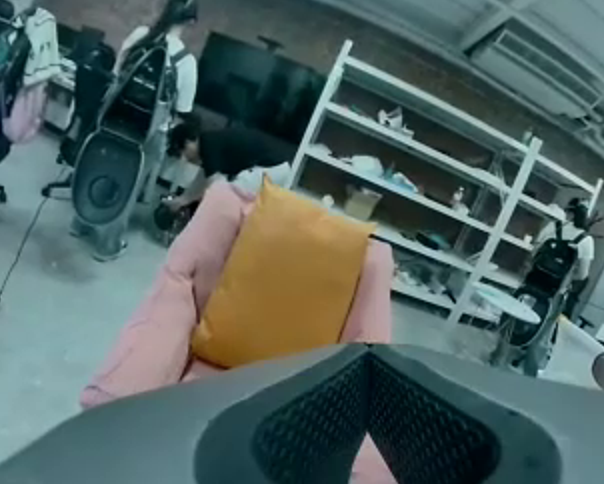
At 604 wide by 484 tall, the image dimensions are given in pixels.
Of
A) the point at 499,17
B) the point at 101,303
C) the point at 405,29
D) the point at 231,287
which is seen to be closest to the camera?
the point at 231,287

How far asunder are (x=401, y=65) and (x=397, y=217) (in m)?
1.641

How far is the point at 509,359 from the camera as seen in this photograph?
1922 mm

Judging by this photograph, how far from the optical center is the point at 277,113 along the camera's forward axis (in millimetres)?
2610

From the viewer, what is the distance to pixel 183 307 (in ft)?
2.467

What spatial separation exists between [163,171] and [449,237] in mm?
3269

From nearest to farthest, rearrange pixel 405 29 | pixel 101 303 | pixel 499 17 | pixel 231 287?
pixel 231 287, pixel 101 303, pixel 499 17, pixel 405 29

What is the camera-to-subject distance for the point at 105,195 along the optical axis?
4.571ft

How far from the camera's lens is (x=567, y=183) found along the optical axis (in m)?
2.526

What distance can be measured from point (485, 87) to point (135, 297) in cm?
363.3

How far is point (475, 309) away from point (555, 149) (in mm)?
2171

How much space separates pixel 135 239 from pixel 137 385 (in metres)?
1.843

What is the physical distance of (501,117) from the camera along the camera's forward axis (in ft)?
8.822

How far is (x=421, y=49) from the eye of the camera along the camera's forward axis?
260.5 centimetres

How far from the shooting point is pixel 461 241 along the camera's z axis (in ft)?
10.107

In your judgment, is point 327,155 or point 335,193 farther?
point 335,193

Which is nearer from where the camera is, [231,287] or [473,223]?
[231,287]

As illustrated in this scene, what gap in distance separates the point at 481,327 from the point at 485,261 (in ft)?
2.727

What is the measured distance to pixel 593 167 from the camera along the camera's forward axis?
266.7 centimetres

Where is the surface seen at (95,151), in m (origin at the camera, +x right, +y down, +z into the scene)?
(-0.991, -0.391, 1.298)

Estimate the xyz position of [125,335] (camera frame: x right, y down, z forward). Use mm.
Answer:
(-364, 195, 599)

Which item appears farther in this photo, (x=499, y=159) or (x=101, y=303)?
(x=499, y=159)

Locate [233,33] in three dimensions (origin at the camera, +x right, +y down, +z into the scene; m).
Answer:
(-0.813, -2.155, 2.760)
